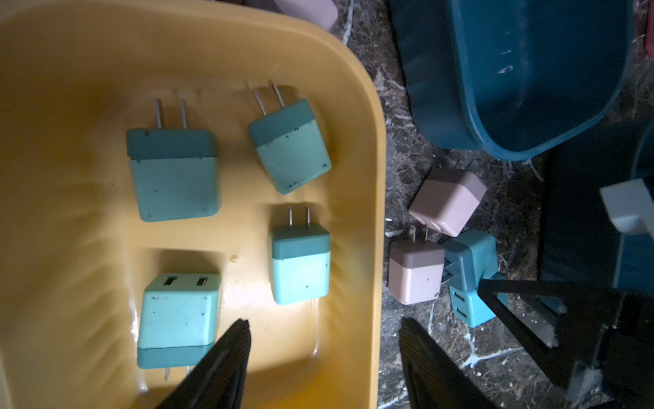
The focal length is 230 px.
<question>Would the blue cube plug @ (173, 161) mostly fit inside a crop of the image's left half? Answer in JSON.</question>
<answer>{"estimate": "yes"}</answer>
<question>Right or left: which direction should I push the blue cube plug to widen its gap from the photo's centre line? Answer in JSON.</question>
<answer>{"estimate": "left"}</answer>
